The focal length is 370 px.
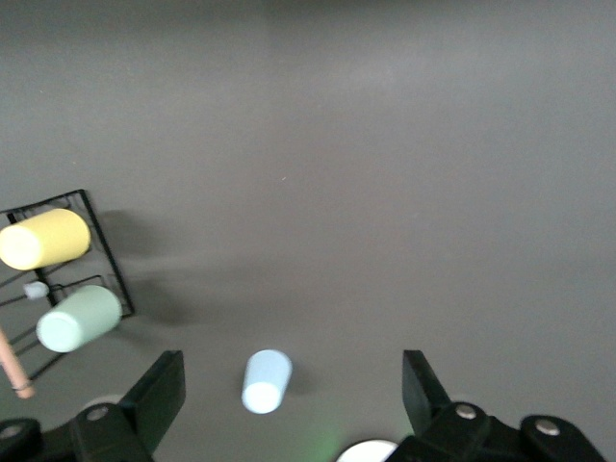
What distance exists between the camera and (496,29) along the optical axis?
1.720ft

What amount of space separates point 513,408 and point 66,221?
0.815 metres

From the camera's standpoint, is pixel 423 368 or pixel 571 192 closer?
pixel 423 368

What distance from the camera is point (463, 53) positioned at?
533 millimetres

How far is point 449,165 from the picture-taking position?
0.572 m

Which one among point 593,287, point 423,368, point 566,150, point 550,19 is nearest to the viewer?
point 423,368

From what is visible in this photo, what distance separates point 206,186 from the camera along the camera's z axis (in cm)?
58.9

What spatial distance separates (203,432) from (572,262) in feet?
2.363

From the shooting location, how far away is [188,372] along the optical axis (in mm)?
671

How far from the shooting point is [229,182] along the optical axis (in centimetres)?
58.6

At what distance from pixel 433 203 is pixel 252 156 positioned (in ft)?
0.960

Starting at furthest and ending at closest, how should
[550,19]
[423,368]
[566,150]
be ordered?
[566,150]
[550,19]
[423,368]

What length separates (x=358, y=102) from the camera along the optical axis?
0.552m

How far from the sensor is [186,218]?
0.603 meters

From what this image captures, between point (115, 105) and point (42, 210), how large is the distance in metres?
0.216

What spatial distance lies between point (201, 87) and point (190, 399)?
547mm

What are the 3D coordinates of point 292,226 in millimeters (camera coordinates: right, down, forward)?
(-30, -9, 601)

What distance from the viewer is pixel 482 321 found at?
24.98 inches

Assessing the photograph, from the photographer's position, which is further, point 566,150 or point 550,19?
point 566,150

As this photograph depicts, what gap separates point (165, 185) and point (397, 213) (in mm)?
373

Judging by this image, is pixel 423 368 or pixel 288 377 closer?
pixel 423 368

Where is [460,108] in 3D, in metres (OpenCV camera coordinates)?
(0.223, -0.185, 0.551)

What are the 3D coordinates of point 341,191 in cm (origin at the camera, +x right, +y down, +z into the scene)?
(4.8, -6.5, 58.6)
